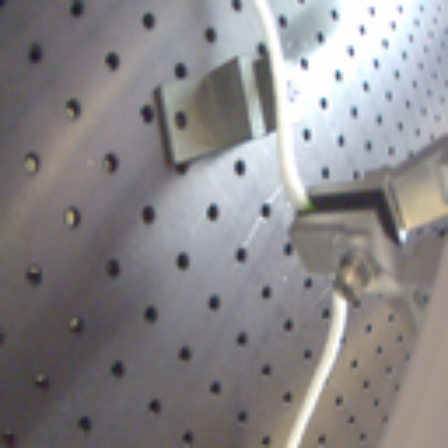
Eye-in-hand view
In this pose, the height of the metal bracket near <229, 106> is 2.9 cm.
